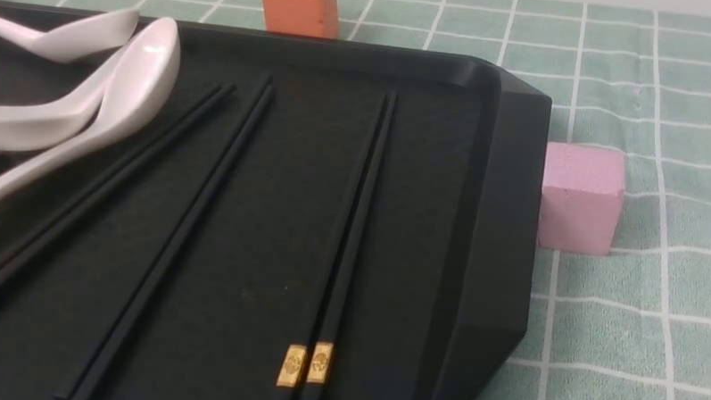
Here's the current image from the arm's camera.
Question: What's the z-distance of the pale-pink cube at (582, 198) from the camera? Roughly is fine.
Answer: 35 centimetres

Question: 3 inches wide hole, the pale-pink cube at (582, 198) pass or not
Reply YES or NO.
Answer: YES

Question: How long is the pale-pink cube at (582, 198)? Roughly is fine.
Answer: 5 centimetres

